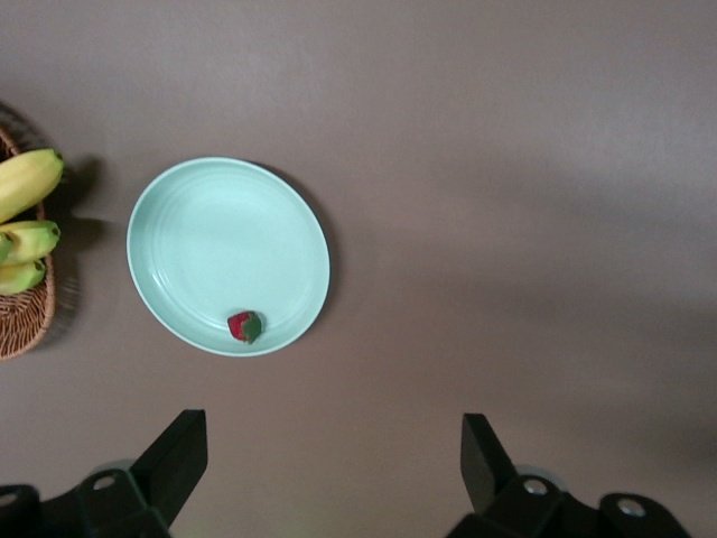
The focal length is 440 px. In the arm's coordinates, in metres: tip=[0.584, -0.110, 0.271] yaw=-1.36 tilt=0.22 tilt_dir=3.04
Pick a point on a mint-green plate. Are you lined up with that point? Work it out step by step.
Mint-green plate: pixel (225, 241)
Where the gripper would land: (369, 254)
Error right in the image ≈ -0.143 m
Error up in the image ≈ 0.014 m
Image right, in the arm's axes = (cos(yaw), sin(yaw)) = (cos(-1.36), sin(-1.36)) = (0.209, -0.978)
Image up, in the arm's axes = (-sin(yaw), cos(yaw)) = (0.978, 0.209)
Move = error right × image right + error up × image up = -0.143 × (0.209, -0.978) + 0.014 × (0.978, 0.209) = (-0.016, 0.143) m
Goal = tip + move = (0.584, -0.110) + (-0.016, 0.143) = (0.568, 0.033) m
Distance to move = √((-0.016)² + 0.143²) = 0.144 m
Lined up (within 0.02 m)? 0.144 ≥ 0.02, so no
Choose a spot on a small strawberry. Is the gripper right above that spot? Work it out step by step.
Small strawberry: pixel (244, 324)
Where the gripper would land: (369, 254)
Error right in the image ≈ -0.124 m
Error up in the image ≈ -0.065 m
Image right, in the arm's axes = (cos(yaw), sin(yaw)) = (cos(-1.36), sin(-1.36)) = (0.209, -0.978)
Image up, in the arm's axes = (-sin(yaw), cos(yaw)) = (0.978, 0.209)
Move = error right × image right + error up × image up = -0.124 × (0.209, -0.978) + (-0.065) × (0.978, 0.209) = (-0.089, 0.108) m
Goal = tip + move = (0.584, -0.110) + (-0.089, 0.108) = (0.495, -0.002) m
Distance to move = √((-0.089)² + 0.108²) = 0.140 m
Lined up (within 0.02 m)? 0.140 ≥ 0.02, so no
